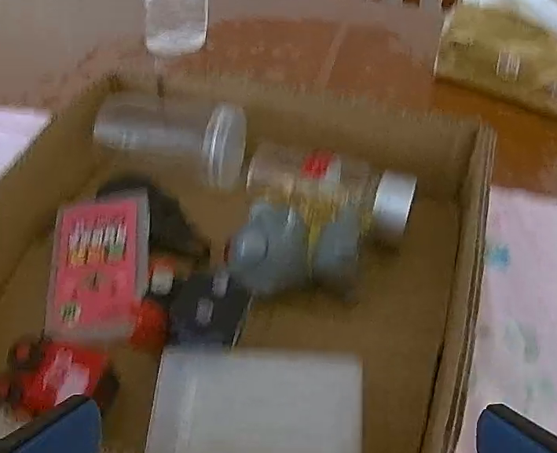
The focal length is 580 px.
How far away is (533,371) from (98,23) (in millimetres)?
540

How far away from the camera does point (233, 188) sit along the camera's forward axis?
37.1 cm

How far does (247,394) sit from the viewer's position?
0.727ft

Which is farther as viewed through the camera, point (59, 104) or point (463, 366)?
point (59, 104)

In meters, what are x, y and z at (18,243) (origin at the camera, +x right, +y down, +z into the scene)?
(-0.151, 0.008, 0.317)

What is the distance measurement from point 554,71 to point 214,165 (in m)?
0.297

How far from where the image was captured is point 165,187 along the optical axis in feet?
1.223

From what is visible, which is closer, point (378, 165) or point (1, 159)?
point (378, 165)

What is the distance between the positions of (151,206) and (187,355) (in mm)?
130

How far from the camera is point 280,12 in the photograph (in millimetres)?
595

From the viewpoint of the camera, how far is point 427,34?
564mm

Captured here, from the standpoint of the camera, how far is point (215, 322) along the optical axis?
237 millimetres

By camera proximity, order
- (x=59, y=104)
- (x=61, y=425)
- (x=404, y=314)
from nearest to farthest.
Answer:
(x=61, y=425) → (x=404, y=314) → (x=59, y=104)

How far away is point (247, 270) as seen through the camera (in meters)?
0.286

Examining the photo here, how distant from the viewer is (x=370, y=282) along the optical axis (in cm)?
31.7

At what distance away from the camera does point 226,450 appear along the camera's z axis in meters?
0.206

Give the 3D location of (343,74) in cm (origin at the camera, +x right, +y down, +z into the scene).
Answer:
(5.7, -13.4, 50.2)

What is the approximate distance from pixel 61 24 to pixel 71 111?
31.5cm

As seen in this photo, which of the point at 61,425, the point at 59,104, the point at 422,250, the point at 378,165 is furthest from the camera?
the point at 59,104

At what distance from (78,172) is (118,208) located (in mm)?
61

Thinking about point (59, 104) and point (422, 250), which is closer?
point (422, 250)

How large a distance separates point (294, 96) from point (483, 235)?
0.487ft

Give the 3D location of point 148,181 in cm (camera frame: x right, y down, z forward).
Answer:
(-8.0, -2.8, 35.5)
